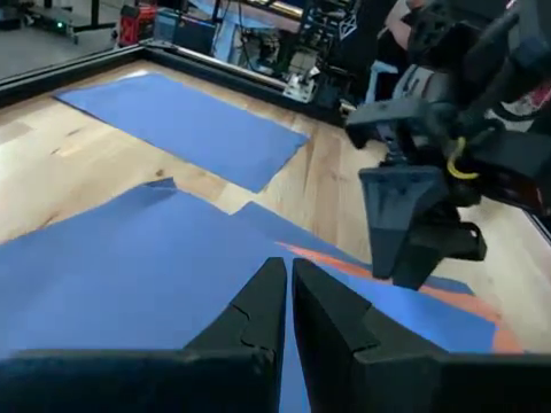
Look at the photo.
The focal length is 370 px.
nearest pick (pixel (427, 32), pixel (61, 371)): pixel (61, 371)
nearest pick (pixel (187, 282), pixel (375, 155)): pixel (187, 282)
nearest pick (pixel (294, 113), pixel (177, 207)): pixel (177, 207)
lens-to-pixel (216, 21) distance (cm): 226.2
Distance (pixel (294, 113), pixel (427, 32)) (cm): 41.4
